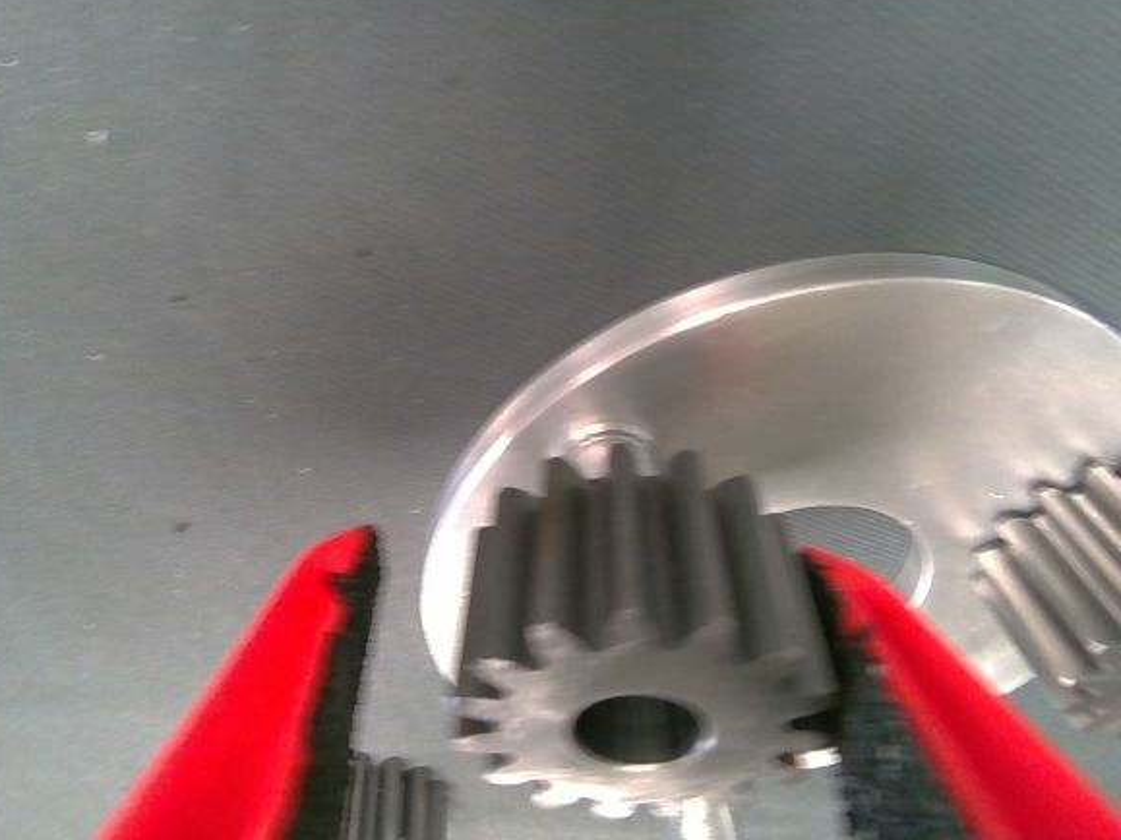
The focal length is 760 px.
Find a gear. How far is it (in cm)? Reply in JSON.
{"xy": [645, 660], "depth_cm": 7.5}
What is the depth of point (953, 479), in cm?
12.4
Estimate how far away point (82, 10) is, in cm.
8.5
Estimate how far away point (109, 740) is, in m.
0.173
